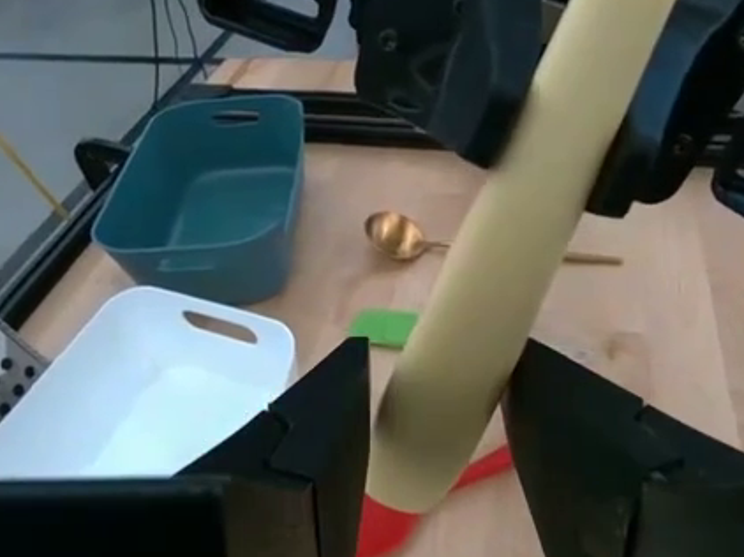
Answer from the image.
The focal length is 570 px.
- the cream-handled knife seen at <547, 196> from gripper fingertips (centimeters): 5
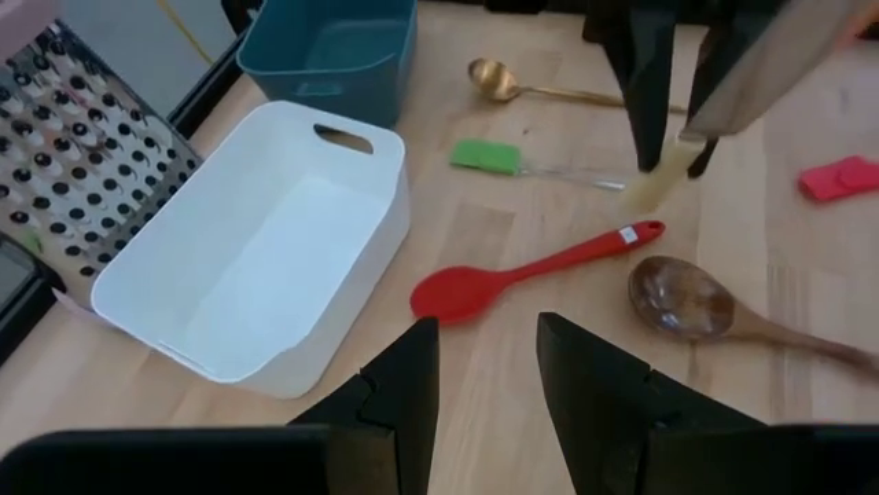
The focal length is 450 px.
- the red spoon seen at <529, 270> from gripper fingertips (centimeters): 22
